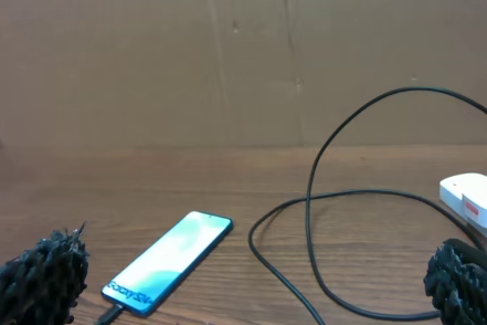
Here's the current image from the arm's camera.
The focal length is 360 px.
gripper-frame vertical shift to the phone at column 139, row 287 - Down 9.6 in.
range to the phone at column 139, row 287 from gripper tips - 13.5 in.
